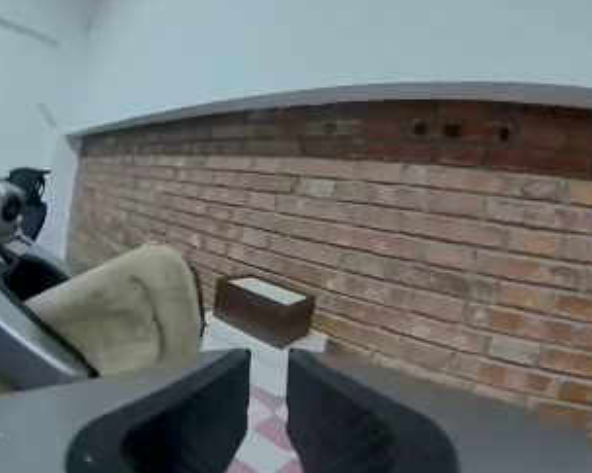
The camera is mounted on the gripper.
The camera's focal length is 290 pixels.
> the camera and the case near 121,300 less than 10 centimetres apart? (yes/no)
no
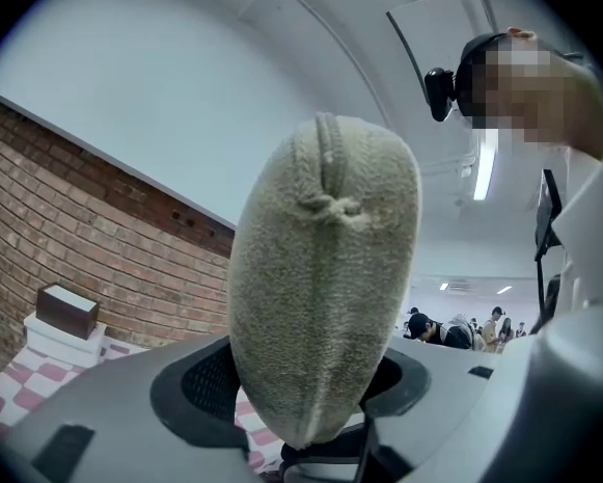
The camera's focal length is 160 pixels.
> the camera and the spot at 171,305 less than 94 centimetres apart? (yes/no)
yes
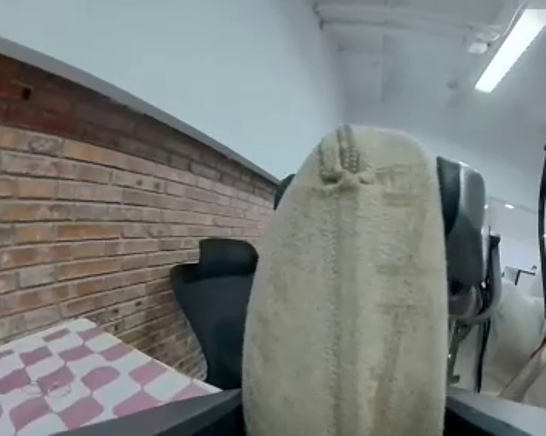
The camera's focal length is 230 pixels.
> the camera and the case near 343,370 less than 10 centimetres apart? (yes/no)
yes
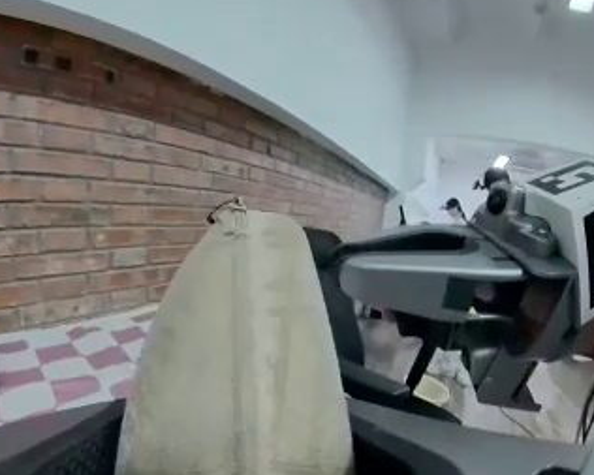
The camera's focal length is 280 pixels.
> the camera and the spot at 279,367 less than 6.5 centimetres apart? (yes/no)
no
